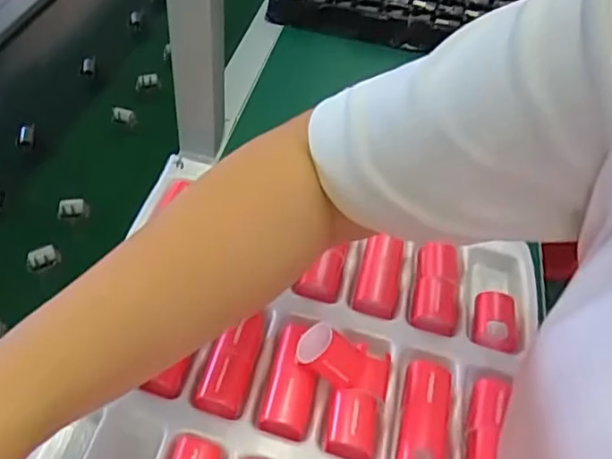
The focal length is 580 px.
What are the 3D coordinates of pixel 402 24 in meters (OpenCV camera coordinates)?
(0.115, -0.252, 0.722)

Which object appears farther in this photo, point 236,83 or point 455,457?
point 236,83

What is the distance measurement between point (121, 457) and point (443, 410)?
0.211 m

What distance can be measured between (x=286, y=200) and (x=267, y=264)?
36 mm

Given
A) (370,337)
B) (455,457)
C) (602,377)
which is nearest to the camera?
(602,377)

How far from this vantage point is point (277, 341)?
0.429 m

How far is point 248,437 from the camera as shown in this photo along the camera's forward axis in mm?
387

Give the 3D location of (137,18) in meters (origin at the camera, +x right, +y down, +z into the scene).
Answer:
(-0.218, -0.273, 0.712)

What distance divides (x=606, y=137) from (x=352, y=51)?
1.567ft

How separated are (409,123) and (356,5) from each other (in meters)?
0.492

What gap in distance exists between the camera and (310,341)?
0.406m

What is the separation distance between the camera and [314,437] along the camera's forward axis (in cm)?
39.3

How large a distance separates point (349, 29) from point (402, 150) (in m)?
0.488

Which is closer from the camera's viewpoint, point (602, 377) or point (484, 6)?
point (602, 377)

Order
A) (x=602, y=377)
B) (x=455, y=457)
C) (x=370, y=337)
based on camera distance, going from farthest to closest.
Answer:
(x=370, y=337)
(x=455, y=457)
(x=602, y=377)

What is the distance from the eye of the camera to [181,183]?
0.509 m

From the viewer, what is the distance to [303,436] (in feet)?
1.282

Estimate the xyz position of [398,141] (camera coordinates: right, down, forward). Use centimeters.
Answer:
(4.5, -4.5, 30.3)

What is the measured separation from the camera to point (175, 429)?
0.384m

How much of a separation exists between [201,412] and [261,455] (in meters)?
0.047

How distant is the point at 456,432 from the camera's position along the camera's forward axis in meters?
0.406

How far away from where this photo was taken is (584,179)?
0.282 metres

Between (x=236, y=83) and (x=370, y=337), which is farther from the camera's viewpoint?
(x=236, y=83)
